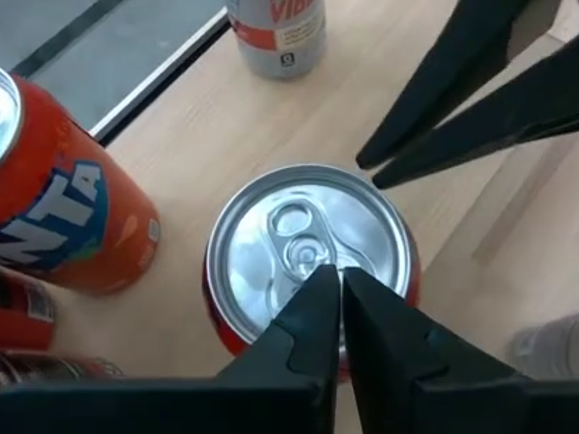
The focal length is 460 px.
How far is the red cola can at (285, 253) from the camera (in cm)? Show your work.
True span ≈ 5.5 cm
Edges: (203, 279), (400, 218)
Span in the image = √((400 − 203)² + (279 − 218)²) = 206 px
Depth = focal length × true span ÷ span in the image = 460 × 5.5 ÷ 206 = 12.3 cm
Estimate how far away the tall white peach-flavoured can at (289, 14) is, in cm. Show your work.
True span ≈ 5.3 cm
Edges: (227, 14), (324, 14)
Span in the image = 324 − 227 = 97 px
Depth = focal length × true span ÷ span in the image = 460 × 5.3 ÷ 97 = 25.1 cm
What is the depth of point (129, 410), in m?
0.035
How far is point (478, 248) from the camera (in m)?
0.286
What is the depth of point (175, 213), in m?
0.259
